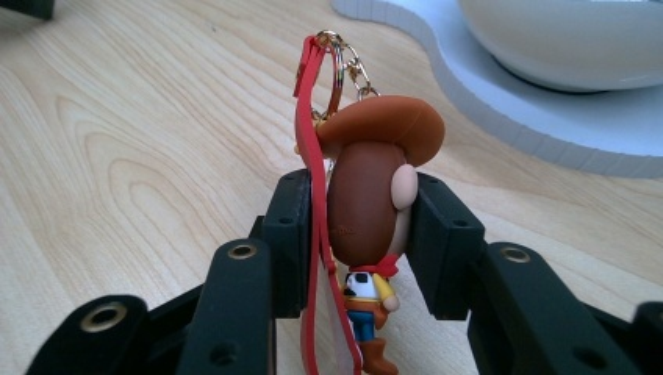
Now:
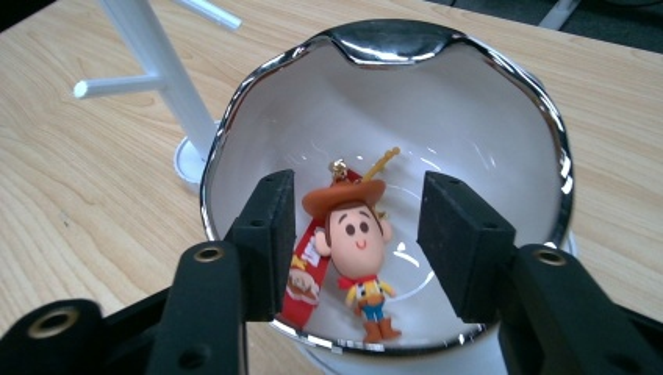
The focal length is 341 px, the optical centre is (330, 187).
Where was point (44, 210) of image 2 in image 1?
[188, 18]
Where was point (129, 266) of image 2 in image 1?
[286, 61]
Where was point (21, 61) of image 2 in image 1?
out of view
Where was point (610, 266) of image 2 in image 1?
out of view
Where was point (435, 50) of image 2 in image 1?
out of view
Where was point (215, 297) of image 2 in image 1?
on the gripper
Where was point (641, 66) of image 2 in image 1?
out of view
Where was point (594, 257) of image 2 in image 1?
out of view
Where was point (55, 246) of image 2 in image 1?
[205, 43]
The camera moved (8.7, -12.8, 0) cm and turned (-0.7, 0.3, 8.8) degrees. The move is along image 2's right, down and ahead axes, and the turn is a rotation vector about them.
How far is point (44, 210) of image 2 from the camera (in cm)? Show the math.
Same point in image 1: (188, 18)
Lens distortion: small
Corrected for the turn = (188, 18) rotated by (0.7, -0.3, -8.8) degrees = (160, 36)
Parallax in y = 36 − 210 = -174 px
Pixels from centre = 36 − 187 = -151 px
Depth = (focal length × move down − pixels from centre × move ahead) ÷ parallax = (341 × (-12.8) − (-151) × 0) ÷ (-174) = (-4364.8 − 0) ÷ (-174) = -4364.8 ÷ (-174) = 25.1 cm
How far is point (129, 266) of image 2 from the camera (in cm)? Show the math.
Same point in image 1: (286, 61)
Lens distortion: small
Corrected for the turn = (286, 61) rotated by (0.7, -0.3, -8.8) degrees = (265, 65)
Parallax in y = 65 − 266 = -201 px
Pixels from centre = 65 − 187 = -122 px
Depth = (focal length × move down − pixels from centre × move ahead) ÷ parallax = (341 × (-12.8) − (-122) × 0) ÷ (-201) = (-4364.8 − 0) ÷ (-201) = -4364.8 ÷ (-201) = 21.7 cm
